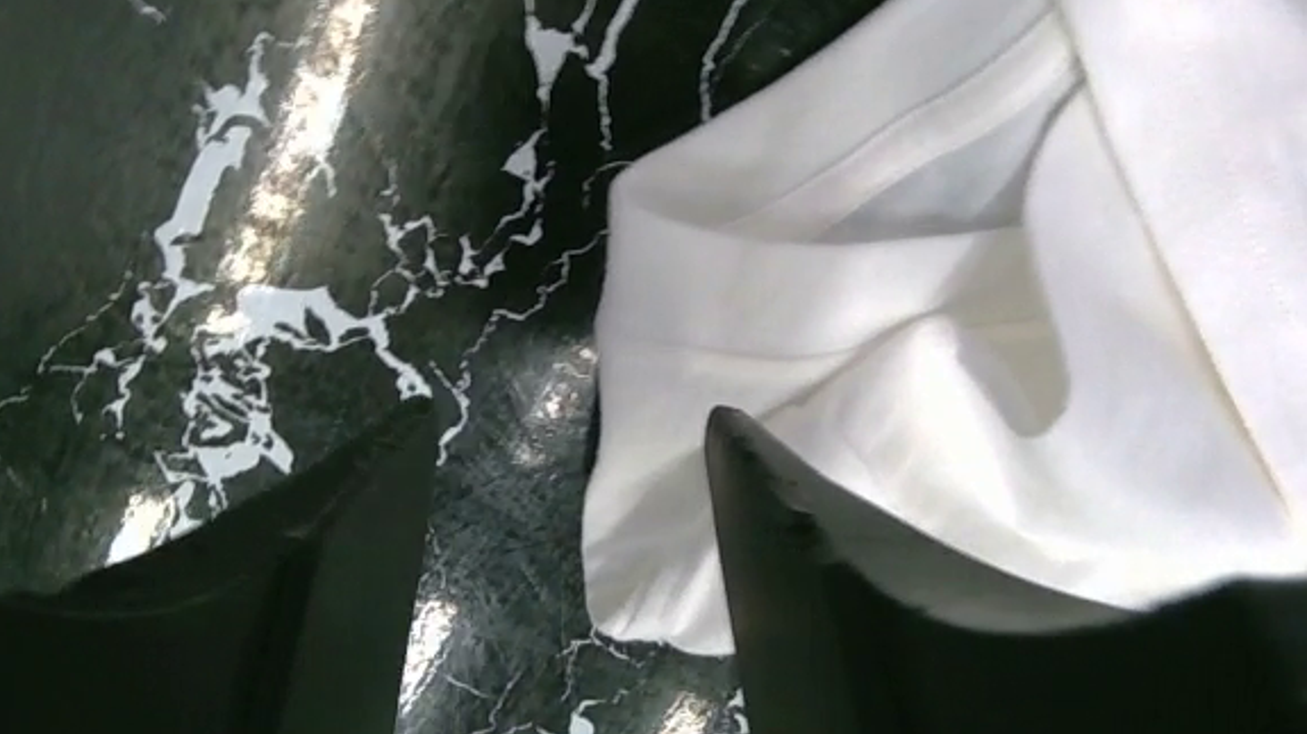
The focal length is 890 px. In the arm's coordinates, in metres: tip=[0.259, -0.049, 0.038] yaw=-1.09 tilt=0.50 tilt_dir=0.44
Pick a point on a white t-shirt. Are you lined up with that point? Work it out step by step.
White t-shirt: pixel (980, 257)
Going straight down, the gripper lands at: (570, 361)
Offset right in the picture ≈ 0.074 m
Offset up in the picture ≈ 0.026 m
Picture right, in the arm's axes = (cos(yaw), sin(yaw)) = (cos(-1.09), sin(-1.09)) = (0.462, -0.887)
Picture up, in the arm's axes = (-sin(yaw), cos(yaw)) = (0.887, 0.462)
Move = offset right * picture right + offset up * picture up = 0.074 * (0.462, -0.887) + 0.026 * (0.887, 0.462) = (0.057, -0.054) m
Target = tip + move = (0.259, -0.049) + (0.057, -0.054) = (0.316, -0.103) m
Distance to move = sqrt(0.057^2 + (-0.054)^2) = 0.079 m
Lined up (within 0.02 m)? 0.079 >= 0.02, so no
